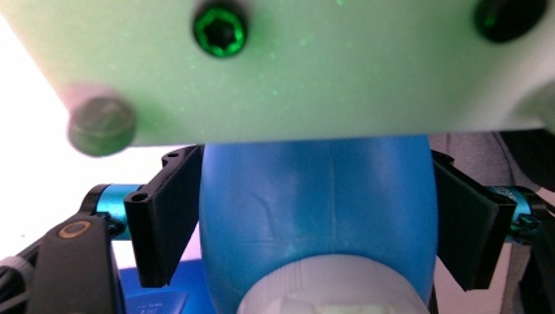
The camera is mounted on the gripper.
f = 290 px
Which one is closer up, the spot at (538, 175) or the spot at (33, 73)? Answer: spot at (33, 73)
How far from the camera would you say the spot at (465, 238) is in meters? Number only. Answer: 0.074
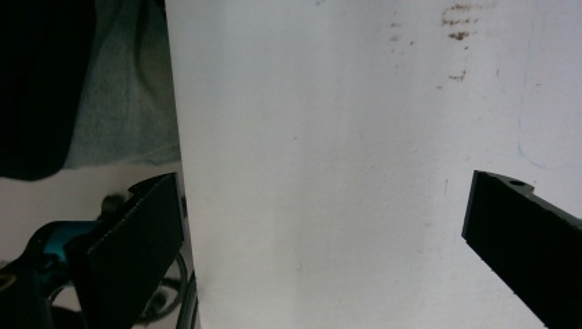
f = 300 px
Which one is closer up, the spot at (479, 66) or the spot at (100, 265)? Answer: spot at (100, 265)
How far from the camera would you say the spot at (260, 232) is in meters? Number only. Answer: 0.275
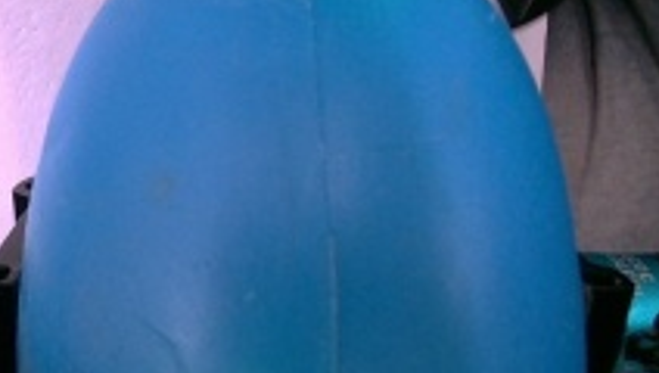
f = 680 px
How far from the camera would you say the spot at (135, 17) is in meters? Number only. Answer: 0.074
